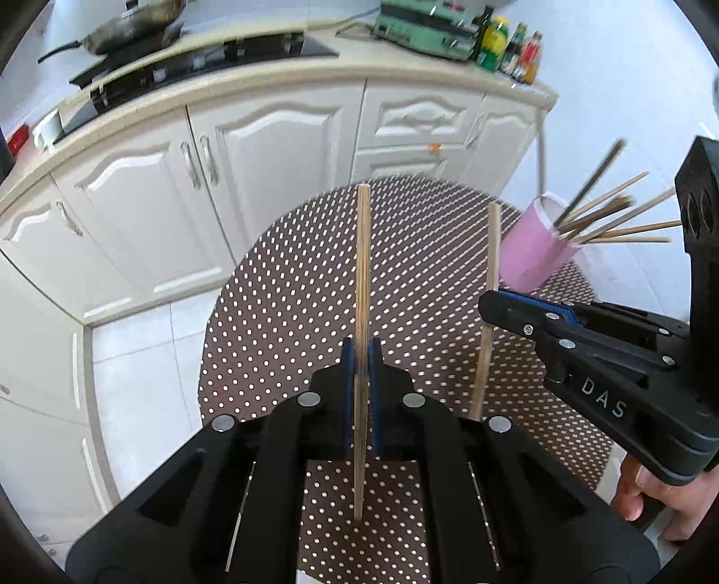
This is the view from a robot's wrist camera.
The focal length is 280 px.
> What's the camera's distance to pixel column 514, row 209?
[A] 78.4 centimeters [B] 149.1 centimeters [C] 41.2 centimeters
C
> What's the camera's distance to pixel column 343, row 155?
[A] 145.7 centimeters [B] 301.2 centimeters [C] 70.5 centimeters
C
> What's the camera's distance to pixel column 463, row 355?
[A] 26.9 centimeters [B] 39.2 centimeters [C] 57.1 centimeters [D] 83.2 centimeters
A
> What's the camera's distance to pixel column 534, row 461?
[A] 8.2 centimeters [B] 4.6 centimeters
B
